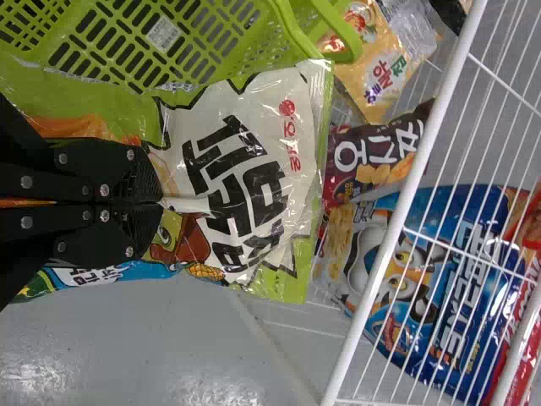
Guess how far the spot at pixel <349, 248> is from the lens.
Depth: 52.1 centimeters.
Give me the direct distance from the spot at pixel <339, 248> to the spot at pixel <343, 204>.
It comes to 7.6 centimeters.
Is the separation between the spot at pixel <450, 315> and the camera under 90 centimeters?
Yes
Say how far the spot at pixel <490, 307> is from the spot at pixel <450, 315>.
4.5 centimeters
